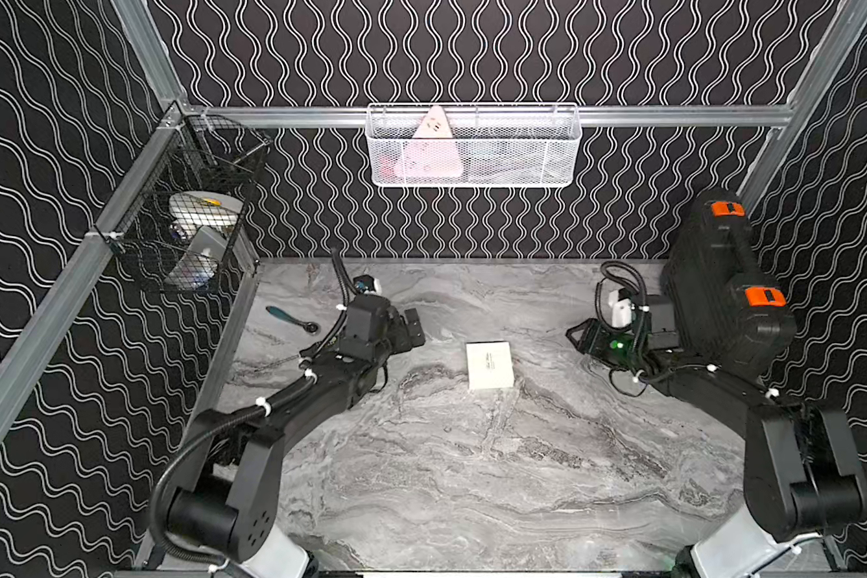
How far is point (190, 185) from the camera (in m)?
1.01
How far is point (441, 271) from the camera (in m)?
1.21
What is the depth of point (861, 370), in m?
0.79
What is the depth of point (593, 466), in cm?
90.2
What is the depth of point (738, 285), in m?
0.82
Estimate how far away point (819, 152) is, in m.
0.90
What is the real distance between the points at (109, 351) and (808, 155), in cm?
128.9
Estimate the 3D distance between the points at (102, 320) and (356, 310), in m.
0.41
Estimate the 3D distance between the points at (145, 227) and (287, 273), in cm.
36.1
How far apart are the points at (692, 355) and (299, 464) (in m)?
0.70
